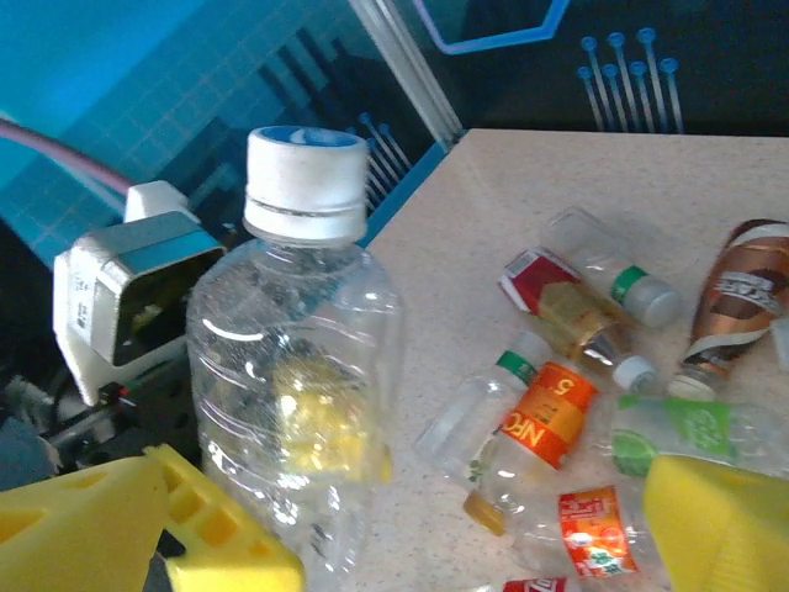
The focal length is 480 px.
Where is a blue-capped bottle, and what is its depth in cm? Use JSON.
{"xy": [294, 320], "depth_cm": 12.8}
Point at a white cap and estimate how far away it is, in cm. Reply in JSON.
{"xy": [305, 172], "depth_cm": 11.3}
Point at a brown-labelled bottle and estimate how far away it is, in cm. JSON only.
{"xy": [744, 296], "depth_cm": 37.1}
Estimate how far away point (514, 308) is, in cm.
56.3
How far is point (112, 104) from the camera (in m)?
0.628
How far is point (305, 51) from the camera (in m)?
0.747
